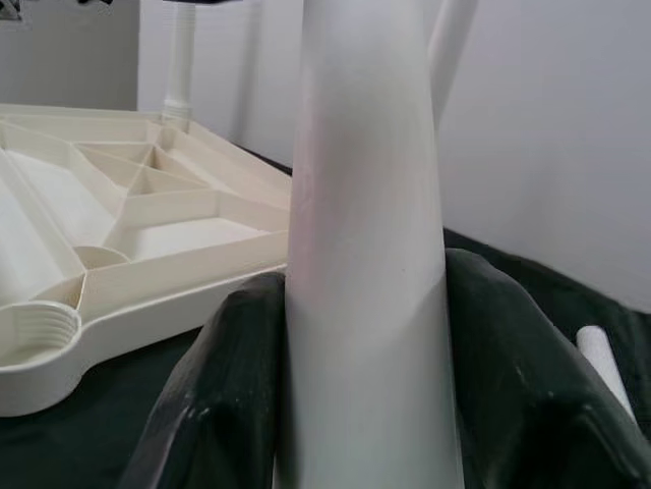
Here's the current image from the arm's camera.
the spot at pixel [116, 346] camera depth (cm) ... 24
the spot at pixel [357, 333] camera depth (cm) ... 7
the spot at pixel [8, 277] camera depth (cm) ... 25
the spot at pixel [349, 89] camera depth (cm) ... 9
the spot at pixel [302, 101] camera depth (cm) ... 9
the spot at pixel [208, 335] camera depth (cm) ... 7
